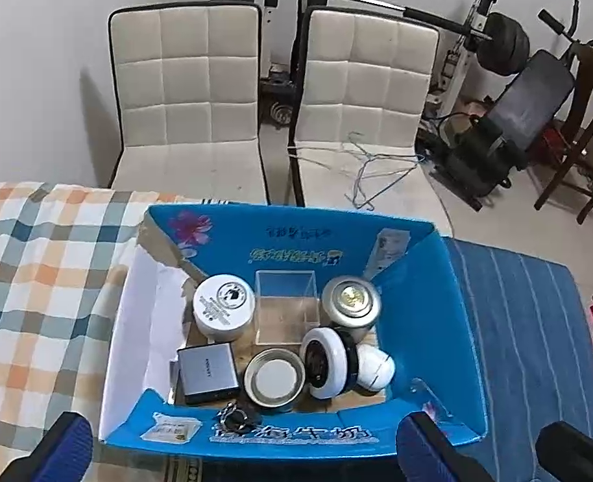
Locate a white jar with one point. (224, 302)
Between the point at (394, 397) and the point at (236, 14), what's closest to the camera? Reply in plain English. Between the point at (394, 397) and the point at (236, 14), the one closer to the camera is the point at (394, 397).
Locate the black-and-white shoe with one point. There isn't a black-and-white shoe in this view.
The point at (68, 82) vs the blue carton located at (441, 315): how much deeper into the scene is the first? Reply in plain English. In this image, the point at (68, 82) is behind the blue carton located at (441, 315) by roughly 52.6 centimetres.
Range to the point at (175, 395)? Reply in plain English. From where the picture was taken, the point at (175, 395) is about 38.0 centimetres away.
